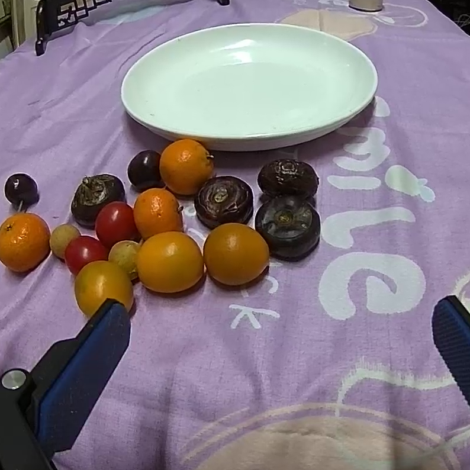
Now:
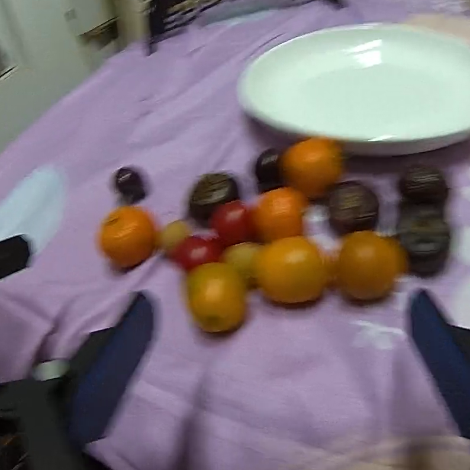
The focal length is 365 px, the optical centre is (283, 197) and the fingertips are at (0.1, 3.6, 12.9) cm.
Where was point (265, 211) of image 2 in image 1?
[141, 210]
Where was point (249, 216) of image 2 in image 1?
[130, 215]
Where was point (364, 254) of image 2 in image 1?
[229, 244]
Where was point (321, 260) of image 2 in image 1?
[198, 252]
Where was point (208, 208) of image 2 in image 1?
[94, 209]
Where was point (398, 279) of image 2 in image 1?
[270, 265]
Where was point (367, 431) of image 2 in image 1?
[251, 404]
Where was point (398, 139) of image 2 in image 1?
[268, 134]
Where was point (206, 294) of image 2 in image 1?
[93, 291]
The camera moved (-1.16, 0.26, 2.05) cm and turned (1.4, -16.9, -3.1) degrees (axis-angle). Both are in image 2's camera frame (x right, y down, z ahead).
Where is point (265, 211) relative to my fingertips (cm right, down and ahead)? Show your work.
Same point in image 1: (141, 210)
Lens distortion: too large to triangulate
Depth ~ 21.3 cm
Right of the camera = (x - centre x) * depth / focal length = (265 - 283) * 21.3 / 365 = -1.1 cm
Down from the camera = (y - centre y) * depth / focal length = (211 - 197) * 21.3 / 365 = 0.8 cm
From the fingertips = (right, down, depth) - fingertips = (-1.1, 0.8, 21.3) - (0.1, 3.6, 12.9) = (-1.2, -2.8, 8.4) cm
Between the fingers? no
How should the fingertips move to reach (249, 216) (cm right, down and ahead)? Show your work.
Same point in image 1: (130, 215)
Lens distortion: too large to triangulate
Depth ~ 22.2 cm
Right of the camera = (x - centre x) * depth / focal length = (249 - 283) * 22.2 / 365 = -2.1 cm
Down from the camera = (y - centre y) * depth / focal length = (216 - 197) * 22.2 / 365 = 1.2 cm
From the fingertips = (right, down, depth) - fingertips = (-2.1, 1.2, 22.2) - (0.1, 3.6, 12.9) = (-2.2, -2.4, 9.3) cm
Between the fingers? no
